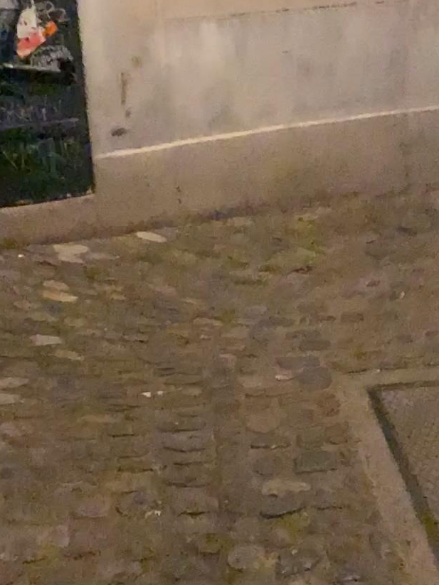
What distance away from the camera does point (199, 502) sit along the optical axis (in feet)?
8.15

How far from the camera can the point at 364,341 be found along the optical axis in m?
3.24

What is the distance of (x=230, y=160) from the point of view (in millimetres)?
4426

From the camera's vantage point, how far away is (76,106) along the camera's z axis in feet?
13.2

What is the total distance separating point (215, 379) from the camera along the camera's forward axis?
10.0 ft

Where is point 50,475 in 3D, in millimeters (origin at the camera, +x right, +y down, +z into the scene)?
(-387, 418, 2593)

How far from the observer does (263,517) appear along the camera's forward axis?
241 centimetres

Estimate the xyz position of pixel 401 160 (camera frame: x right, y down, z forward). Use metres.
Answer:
(0.76, -0.55, 4.76)

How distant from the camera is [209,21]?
4.28m

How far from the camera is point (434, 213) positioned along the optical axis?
4533 millimetres

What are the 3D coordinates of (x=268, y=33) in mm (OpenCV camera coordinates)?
(189, -992, 4408)

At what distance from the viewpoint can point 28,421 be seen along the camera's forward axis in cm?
283
